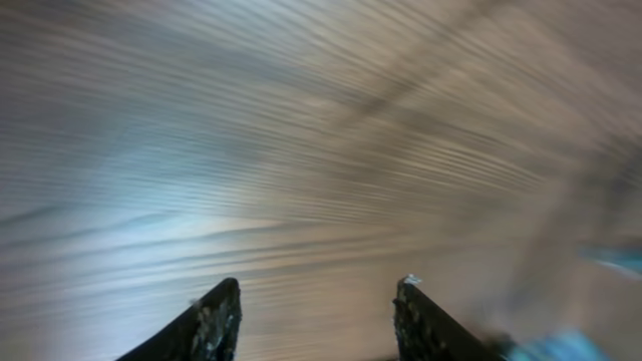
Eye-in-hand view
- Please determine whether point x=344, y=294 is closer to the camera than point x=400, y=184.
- No.
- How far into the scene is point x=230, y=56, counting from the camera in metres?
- 0.142 meters.
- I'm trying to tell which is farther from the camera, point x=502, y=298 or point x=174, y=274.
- Point x=502, y=298.
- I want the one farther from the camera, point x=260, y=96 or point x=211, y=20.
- Point x=260, y=96.
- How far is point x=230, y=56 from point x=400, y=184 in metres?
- 0.143 meters.
